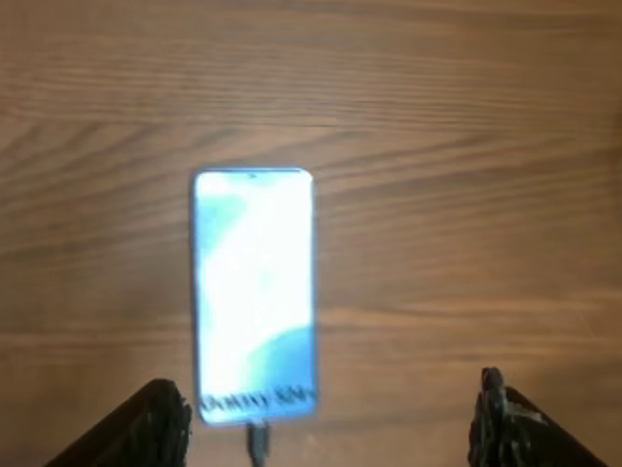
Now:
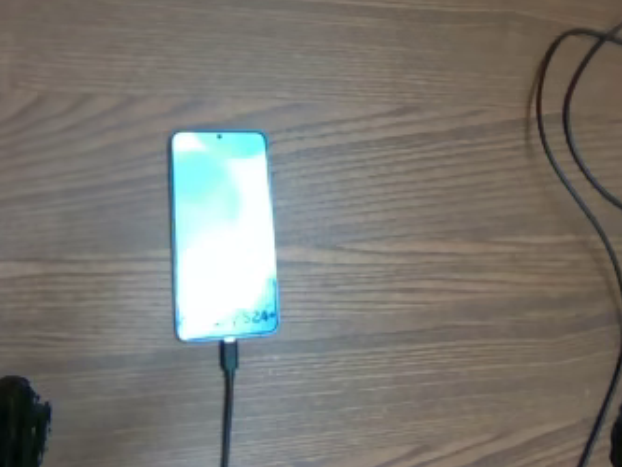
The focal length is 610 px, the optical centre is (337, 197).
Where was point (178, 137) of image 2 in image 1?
[203, 178]
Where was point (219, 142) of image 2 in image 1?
[252, 184]
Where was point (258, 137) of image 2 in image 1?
[300, 177]
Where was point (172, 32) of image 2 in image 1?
[197, 43]
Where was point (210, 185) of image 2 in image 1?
[239, 238]
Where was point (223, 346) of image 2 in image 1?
[251, 430]
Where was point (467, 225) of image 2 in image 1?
[540, 278]
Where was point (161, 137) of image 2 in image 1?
[182, 176]
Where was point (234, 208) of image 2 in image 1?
[268, 266]
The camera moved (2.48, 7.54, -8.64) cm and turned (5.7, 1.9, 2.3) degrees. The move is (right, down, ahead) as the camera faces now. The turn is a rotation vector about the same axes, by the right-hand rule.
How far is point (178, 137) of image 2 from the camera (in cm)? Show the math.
In image 1: (203, 178)
Lens distortion: small
Corrected for the turn = (203, 178) rotated by (-5.7, -1.9, -2.3) degrees = (182, 245)
Shift in y = 245 - 137 = 108 px
Pixels from centre = 245 - 197 = 48 px
Depth = (focal length · move down - pixels from centre · move ahead) / shift = (610 · 7.54 - 48 · (-8.64)) / 108 = (4599.4 - (-414.72)) / 108 = 5014.12 / 108 = 46.4 cm
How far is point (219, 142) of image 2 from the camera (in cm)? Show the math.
In image 1: (252, 184)
Lens distortion: small
Corrected for the turn = (252, 184) rotated by (-5.7, -1.9, -2.3) degrees = (232, 249)
Shift in y = 249 - 142 = 107 px
Pixels from centre = 249 - 197 = 52 px
Depth = (focal length · move down - pixels from centre · move ahead) / shift = (610 · 7.54 - 52 · (-8.64)) / 107 = (4599.4 - (-449.28)) / 107 = 5048.68 / 107 = 47.2 cm
